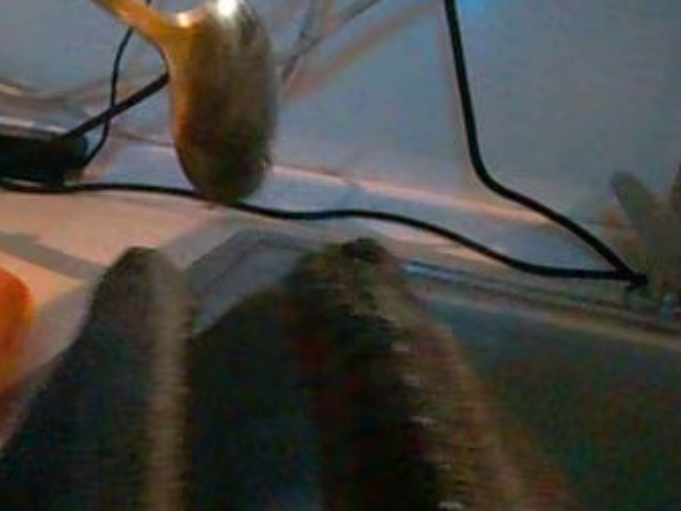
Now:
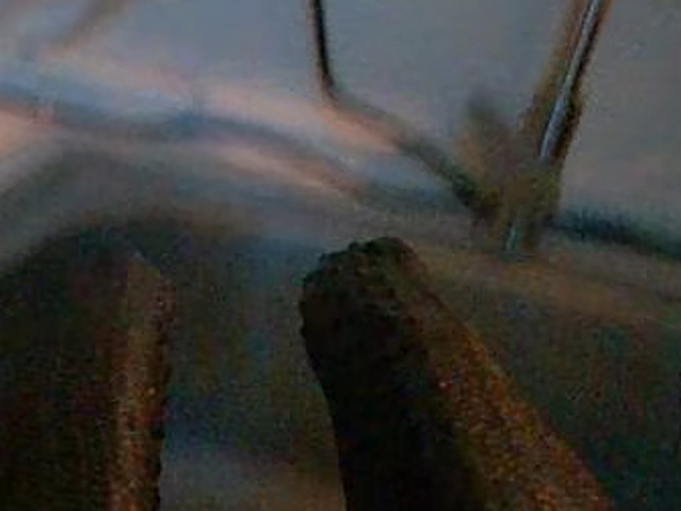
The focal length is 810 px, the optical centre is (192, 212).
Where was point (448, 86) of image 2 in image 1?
[592, 167]
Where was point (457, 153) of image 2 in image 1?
[604, 229]
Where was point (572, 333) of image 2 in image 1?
out of view
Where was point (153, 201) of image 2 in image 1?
hidden
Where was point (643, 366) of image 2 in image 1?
out of view
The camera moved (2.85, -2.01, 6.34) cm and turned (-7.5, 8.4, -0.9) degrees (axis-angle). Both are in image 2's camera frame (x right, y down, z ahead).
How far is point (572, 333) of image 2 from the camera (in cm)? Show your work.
Same point in image 1: out of view, so can't triangulate
Depth: about 42.2 cm
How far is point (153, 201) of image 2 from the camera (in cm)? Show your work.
Same point in image 1: hidden, so can't triangulate
Depth: about 43.0 cm
